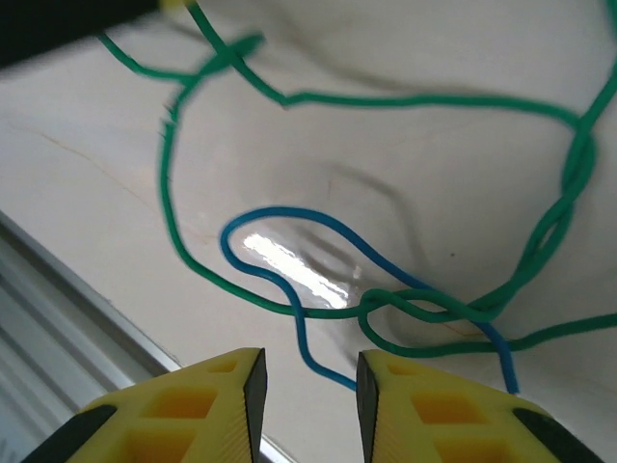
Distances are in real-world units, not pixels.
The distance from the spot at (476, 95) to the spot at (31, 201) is 0.21 m.
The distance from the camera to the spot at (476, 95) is 0.11 m.
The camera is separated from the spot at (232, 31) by 0.14 m.
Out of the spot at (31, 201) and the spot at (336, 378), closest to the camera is the spot at (336, 378).
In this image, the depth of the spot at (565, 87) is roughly 0.10 m.
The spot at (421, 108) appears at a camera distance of 0.11 m.
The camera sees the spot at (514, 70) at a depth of 0.10 m.
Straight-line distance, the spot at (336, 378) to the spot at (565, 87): 0.11 m.
